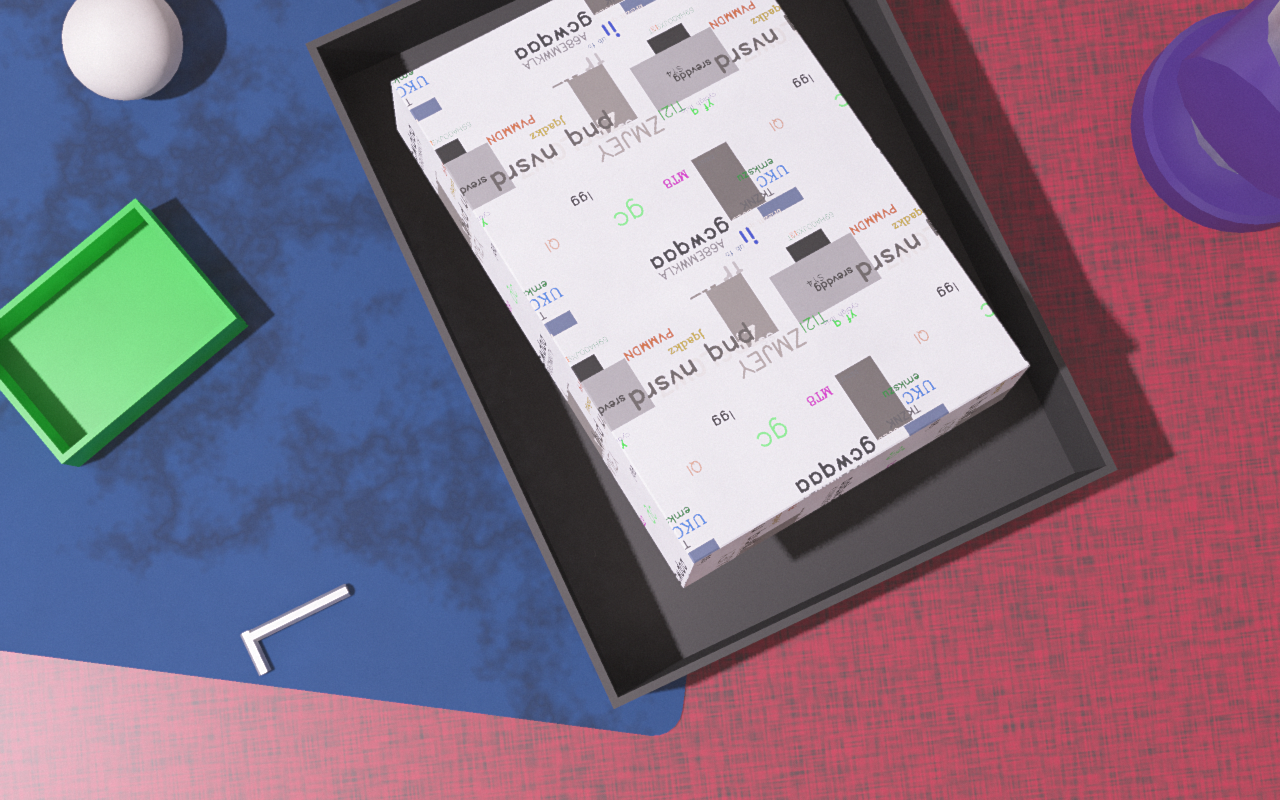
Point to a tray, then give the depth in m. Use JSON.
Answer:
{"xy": [109, 334], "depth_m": 1.079}

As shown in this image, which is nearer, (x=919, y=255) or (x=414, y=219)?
(x=919, y=255)

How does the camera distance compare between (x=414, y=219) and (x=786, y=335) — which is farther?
(x=414, y=219)

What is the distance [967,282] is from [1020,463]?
0.517 feet

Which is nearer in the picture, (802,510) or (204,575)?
(802,510)

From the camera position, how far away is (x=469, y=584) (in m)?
1.07

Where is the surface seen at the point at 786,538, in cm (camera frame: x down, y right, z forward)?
(8.0, 8.4, 106.9)

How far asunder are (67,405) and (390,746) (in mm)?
272

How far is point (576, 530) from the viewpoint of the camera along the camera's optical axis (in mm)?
1069

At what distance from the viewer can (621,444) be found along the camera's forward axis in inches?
36.28

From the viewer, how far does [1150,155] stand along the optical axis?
3.496ft

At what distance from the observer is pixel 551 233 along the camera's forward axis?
0.95 m

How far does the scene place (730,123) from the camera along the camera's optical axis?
0.98 m

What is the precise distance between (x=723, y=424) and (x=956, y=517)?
0.682 feet

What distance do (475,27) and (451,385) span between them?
21.2cm

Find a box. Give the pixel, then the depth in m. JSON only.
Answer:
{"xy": [704, 258], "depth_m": 0.955}

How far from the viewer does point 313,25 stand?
109.9 cm

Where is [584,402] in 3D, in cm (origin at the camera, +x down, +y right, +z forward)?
(0.1, -2.8, 94.6)

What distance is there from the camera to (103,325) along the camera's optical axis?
1.08m
